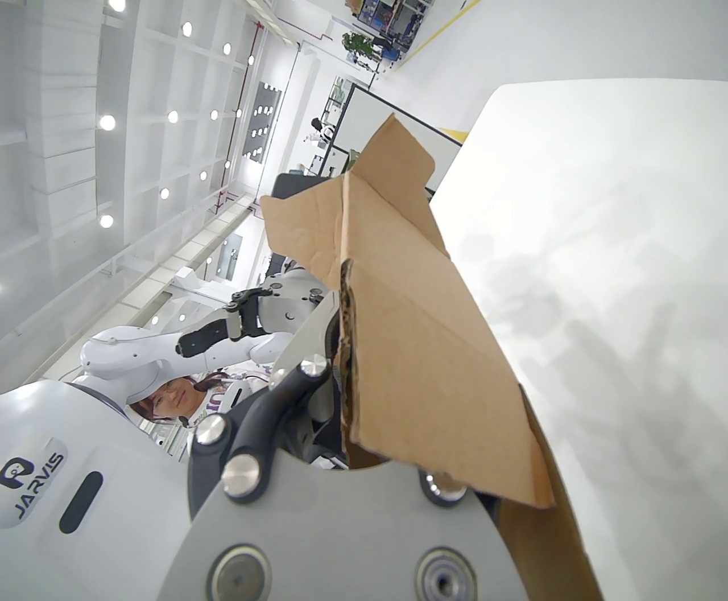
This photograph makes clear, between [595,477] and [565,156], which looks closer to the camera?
[595,477]

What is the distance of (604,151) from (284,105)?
7278 mm

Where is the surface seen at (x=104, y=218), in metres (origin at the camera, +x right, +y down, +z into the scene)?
(-4.052, -1.047, 4.095)

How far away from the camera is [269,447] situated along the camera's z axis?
0.063 m

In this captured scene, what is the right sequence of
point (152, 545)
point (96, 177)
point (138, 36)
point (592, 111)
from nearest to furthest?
1. point (592, 111)
2. point (152, 545)
3. point (138, 36)
4. point (96, 177)

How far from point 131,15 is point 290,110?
330.7 centimetres

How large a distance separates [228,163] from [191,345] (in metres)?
7.819

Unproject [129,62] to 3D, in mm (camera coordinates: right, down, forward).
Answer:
(-3206, -3089, 3444)

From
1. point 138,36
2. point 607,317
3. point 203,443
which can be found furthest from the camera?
point 138,36

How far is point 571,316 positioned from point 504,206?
7.37 inches

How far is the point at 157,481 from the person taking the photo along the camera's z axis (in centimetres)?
36.2

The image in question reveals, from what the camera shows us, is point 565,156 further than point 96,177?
No

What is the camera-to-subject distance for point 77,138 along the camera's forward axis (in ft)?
11.377

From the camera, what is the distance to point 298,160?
254.72 inches

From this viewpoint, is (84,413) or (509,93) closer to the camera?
(84,413)

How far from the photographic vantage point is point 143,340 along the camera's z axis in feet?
1.535

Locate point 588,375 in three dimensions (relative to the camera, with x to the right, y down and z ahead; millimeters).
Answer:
(187, 74, 206)

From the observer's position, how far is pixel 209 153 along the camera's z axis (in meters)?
5.966

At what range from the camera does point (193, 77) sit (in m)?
4.684

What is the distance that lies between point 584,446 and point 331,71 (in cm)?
719.0

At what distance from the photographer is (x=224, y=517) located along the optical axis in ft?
0.166

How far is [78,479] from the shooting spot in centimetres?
28.1

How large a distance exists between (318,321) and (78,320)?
5.919 m
